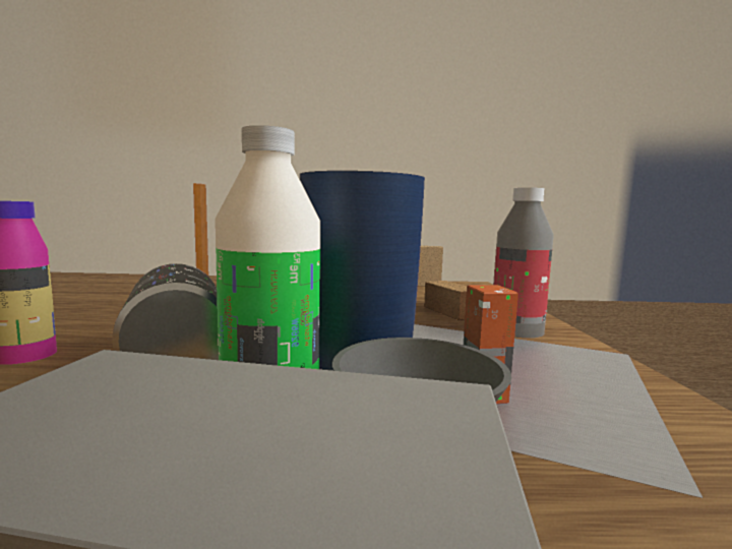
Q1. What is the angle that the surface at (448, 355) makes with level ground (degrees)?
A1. 60 degrees

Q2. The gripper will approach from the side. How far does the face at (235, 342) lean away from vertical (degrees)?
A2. 0 degrees

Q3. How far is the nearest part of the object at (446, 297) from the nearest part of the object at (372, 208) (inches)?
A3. 5.7 in

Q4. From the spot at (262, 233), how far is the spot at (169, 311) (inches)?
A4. 4.0 in

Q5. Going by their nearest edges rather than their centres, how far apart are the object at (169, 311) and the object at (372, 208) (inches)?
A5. 2.1 in

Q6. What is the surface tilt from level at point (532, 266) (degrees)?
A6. 90 degrees

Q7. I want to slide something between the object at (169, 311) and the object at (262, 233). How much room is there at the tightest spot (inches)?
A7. 0.6 in

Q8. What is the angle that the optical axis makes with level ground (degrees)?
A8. 9 degrees

